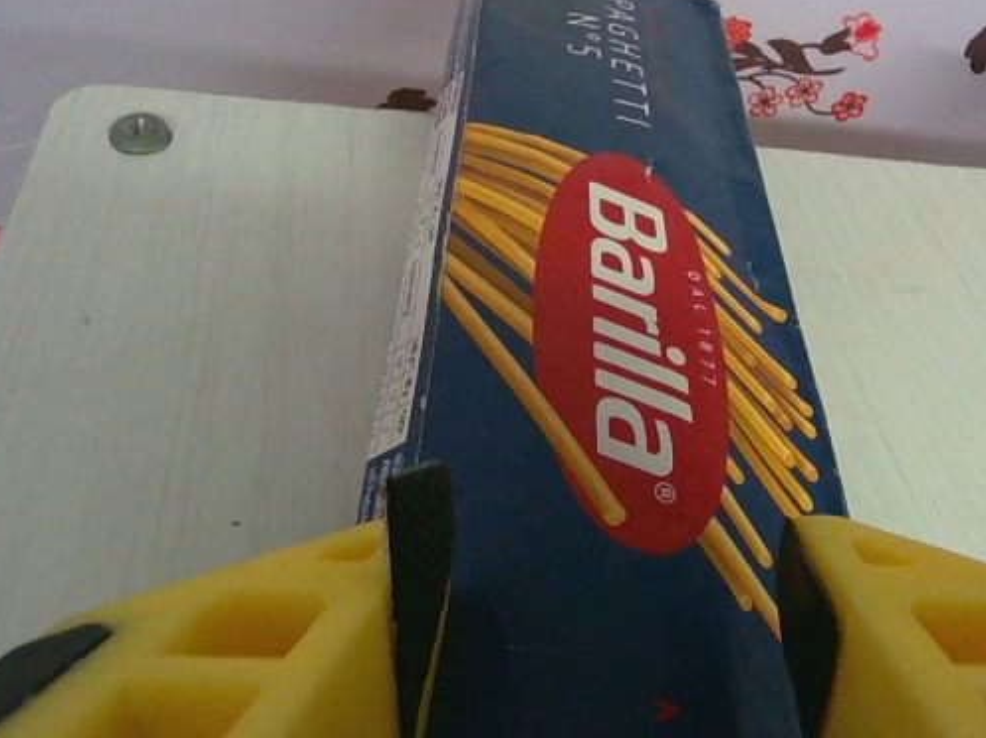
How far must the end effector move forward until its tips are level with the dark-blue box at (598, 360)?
About 3.3 cm.
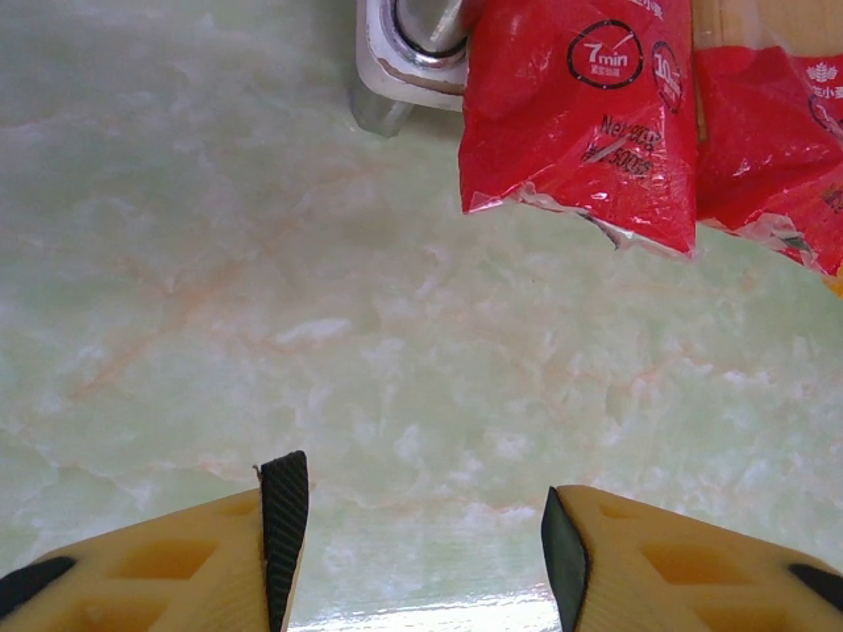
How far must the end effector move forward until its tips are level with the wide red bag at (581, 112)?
About 8.1 cm.
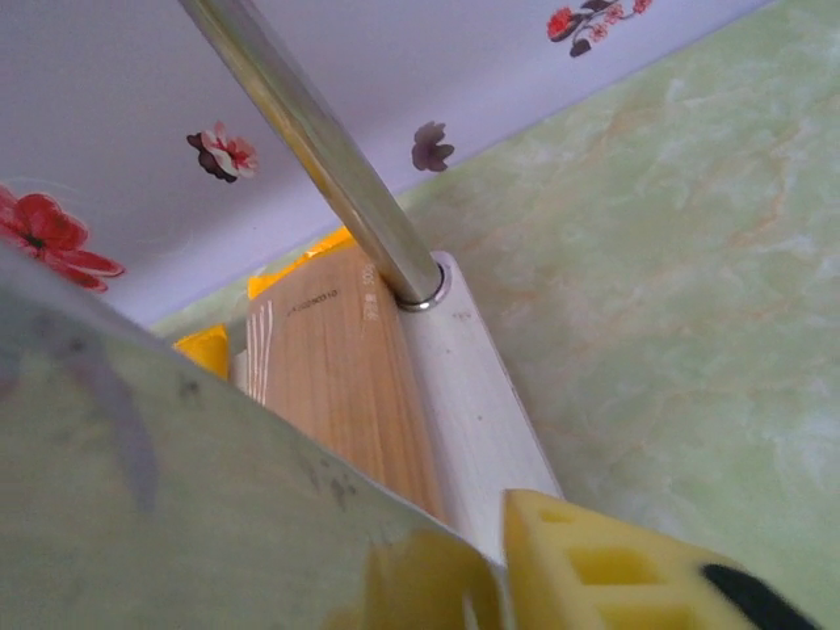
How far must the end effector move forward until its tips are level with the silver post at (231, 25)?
About 11.2 cm.
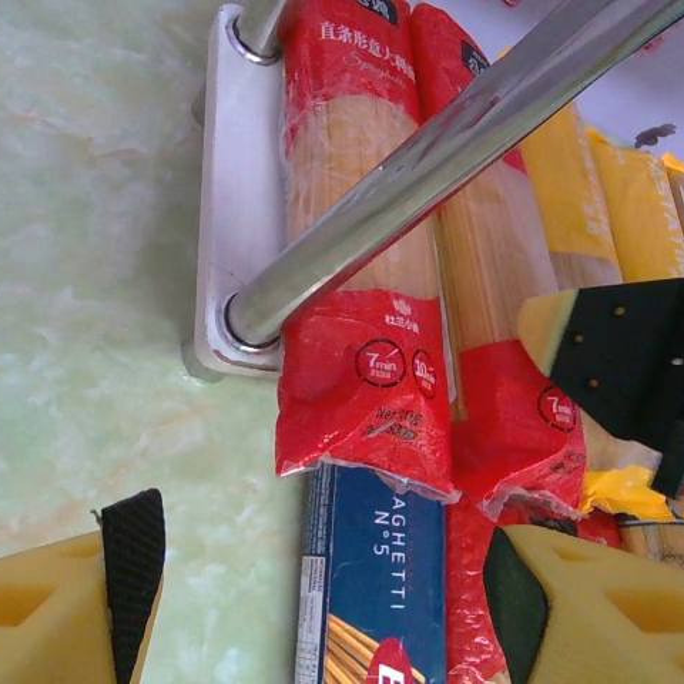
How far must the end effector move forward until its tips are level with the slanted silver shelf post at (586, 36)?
About 4.6 cm.
